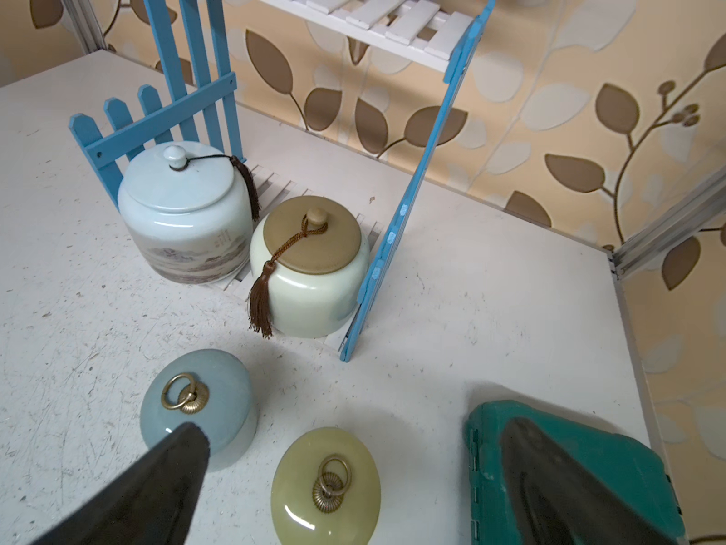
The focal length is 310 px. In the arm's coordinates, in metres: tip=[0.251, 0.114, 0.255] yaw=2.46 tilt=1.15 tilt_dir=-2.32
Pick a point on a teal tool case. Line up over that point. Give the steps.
Teal tool case: pixel (621, 462)
Going straight down, the gripper lands at: (314, 491)
Error right in the image ≈ 0.300 m
Error up in the image ≈ 0.031 m
Image right, in the arm's axes = (cos(yaw), sin(yaw)) = (cos(2.46), sin(2.46)) = (-0.777, 0.630)
Image up, in the arm's axes = (-sin(yaw), cos(yaw)) = (-0.630, -0.777)
Move = error right × image right + error up × image up = 0.300 × (-0.777, 0.630) + 0.031 × (-0.630, -0.777) = (-0.253, 0.165) m
Goal = tip + move = (0.251, 0.114) + (-0.253, 0.165) = (-0.002, 0.279) m
Distance to move = √((-0.253)² + 0.165²) = 0.302 m
Already lined up (within 0.02 m)? 0.302 ≥ 0.02, so no
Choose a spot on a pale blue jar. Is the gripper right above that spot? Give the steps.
Pale blue jar: pixel (225, 418)
Going straight down, the gripper lands at: (314, 491)
Error right in the image ≈ -0.071 m
Error up in the image ≈ 0.042 m
Image right, in the arm's axes = (cos(yaw), sin(yaw)) = (cos(2.46), sin(2.46)) = (-0.777, 0.630)
Image up, in the arm's axes = (-sin(yaw), cos(yaw)) = (-0.630, -0.777)
Move = error right × image right + error up × image up = -0.071 × (-0.777, 0.630) + 0.042 × (-0.630, -0.777) = (0.029, -0.077) m
Goal = tip + move = (0.251, 0.114) + (0.029, -0.077) = (0.280, 0.037) m
Distance to move = √(0.029² + (-0.077)²) = 0.082 m
Lined up (within 0.02 m)? 0.082 ≥ 0.02, so no
